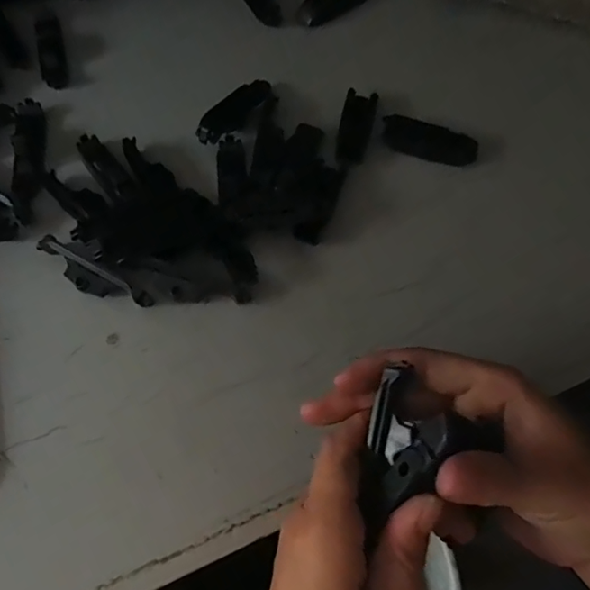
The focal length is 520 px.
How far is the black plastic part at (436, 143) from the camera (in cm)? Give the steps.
Edges: (383, 129), (477, 156)
Physical span ≈ 6.8 cm
Span in the image = √((477 - 383)² + (156 - 129)²) = 98 px
Distance = focal length · physical span / span in the image = 520 · 6.8 / 98 = 36.1 cm
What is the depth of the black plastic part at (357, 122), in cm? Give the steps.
Edges: (363, 96), (346, 166)
Physical span ≈ 5.1 cm
Span in the image = √((363 - 346)² + (166 - 96)²) = 72 px
Distance = focal length · physical span / span in the image = 520 · 5.1 / 72 = 36.8 cm
